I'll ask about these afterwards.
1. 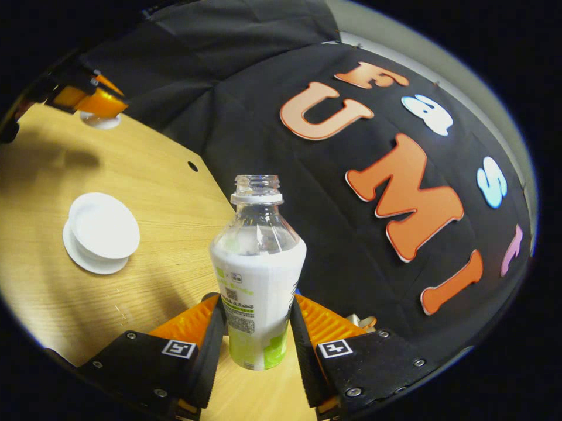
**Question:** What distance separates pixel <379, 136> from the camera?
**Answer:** 52.0 cm

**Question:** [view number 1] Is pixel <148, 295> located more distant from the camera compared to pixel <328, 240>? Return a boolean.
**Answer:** False

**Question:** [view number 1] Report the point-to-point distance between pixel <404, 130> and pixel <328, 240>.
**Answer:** 51.4 cm

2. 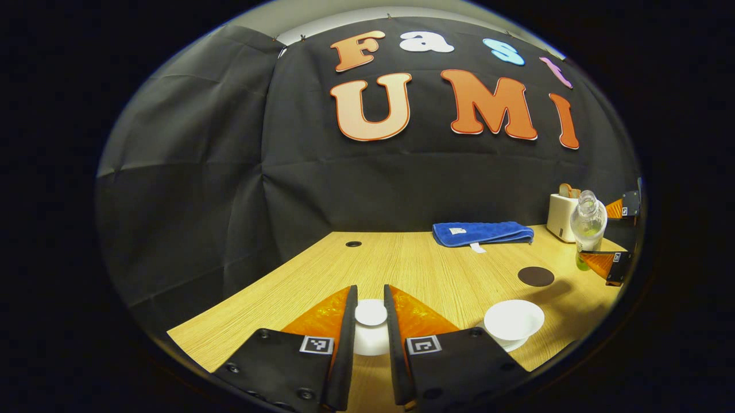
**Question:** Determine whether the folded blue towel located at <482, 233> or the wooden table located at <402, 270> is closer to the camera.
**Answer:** The wooden table

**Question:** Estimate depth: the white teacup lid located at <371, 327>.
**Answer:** 9.1 cm

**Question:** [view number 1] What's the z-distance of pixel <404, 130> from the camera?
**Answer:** 50.1 cm

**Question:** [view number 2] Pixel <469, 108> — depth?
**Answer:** 48.2 cm

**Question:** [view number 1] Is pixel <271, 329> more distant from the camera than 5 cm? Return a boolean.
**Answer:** True

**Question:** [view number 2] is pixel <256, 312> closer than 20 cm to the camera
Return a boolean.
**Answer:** False

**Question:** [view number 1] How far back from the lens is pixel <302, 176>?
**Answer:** 58.2 cm

